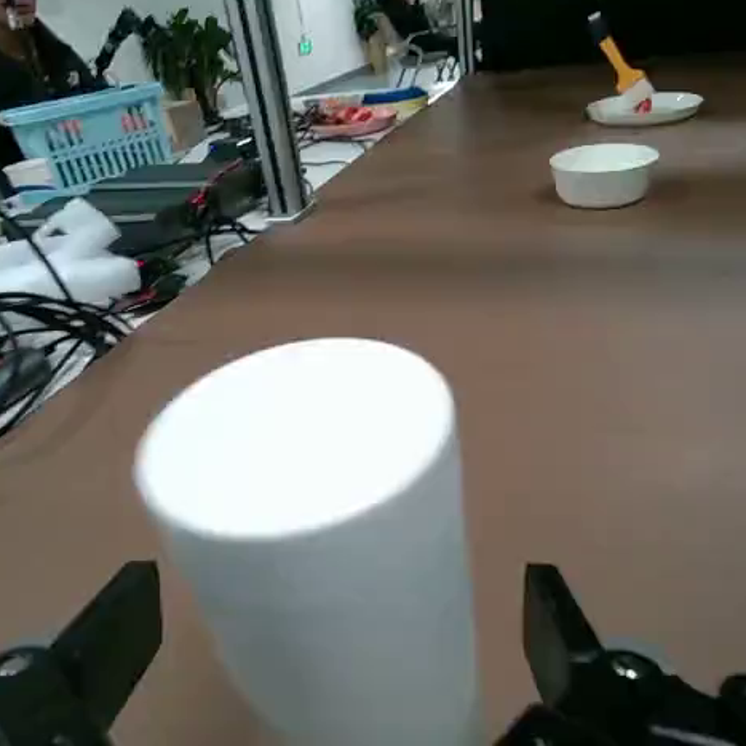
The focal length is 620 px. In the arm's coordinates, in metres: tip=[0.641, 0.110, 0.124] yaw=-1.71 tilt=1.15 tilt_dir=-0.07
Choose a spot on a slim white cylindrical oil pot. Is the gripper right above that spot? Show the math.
Slim white cylindrical oil pot: pixel (317, 540)
Where the gripper would land: (347, 572)
Gap right in the picture ≈ 0.007 m (measured parallel to the ground, though from here the point appears left of the landing spot)
Gap up in the picture ≈ -0.038 m (measured parallel to the ground, though from here the point appears above the landing spot)
Picture right, in the arm's axes = (cos(yaw), sin(yaw)) = (cos(-1.71), sin(-1.71)) = (-0.139, -0.990)
Picture up, in the arm's axes = (-sin(yaw), cos(yaw)) = (0.990, -0.139)
Move = gap right × picture right + gap up × picture up = 0.007 × (-0.139, -0.990) + (-0.038) × (0.990, -0.139) = (-0.039, -0.002) m
Goal = tip + move = (0.641, 0.110) + (-0.039, -0.002) = (0.602, 0.108) m
Length of the move = √((-0.039)² + (-0.002)²) = 0.039 m
Lined up (within 0.02 m)? 0.039 ≥ 0.02, so no
